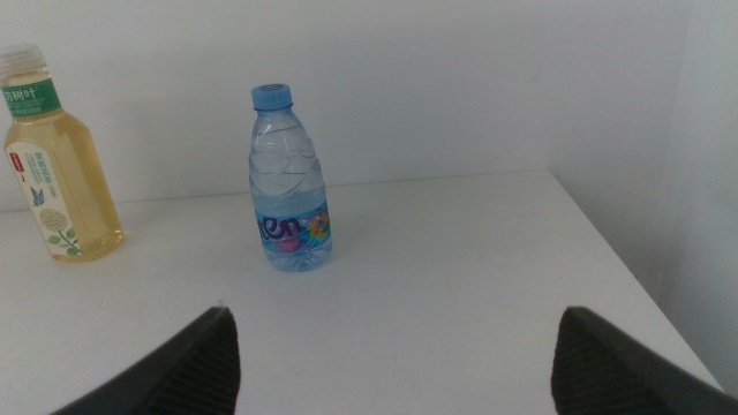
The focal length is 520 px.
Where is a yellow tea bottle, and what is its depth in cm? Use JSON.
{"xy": [51, 156], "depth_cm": 47.8}
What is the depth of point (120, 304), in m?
0.444
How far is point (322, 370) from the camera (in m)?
0.366
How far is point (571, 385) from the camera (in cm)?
10.9
